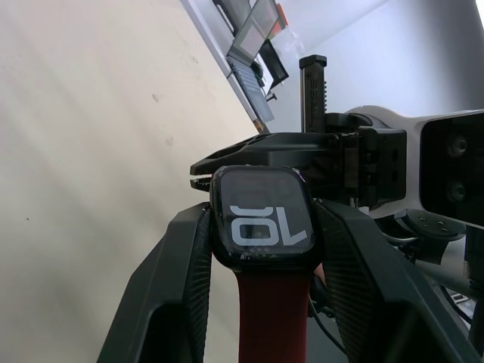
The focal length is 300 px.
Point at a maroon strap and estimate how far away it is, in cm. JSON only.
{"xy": [274, 302], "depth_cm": 8.3}
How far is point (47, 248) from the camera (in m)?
0.15
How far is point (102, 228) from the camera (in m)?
0.19
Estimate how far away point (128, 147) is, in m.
0.24
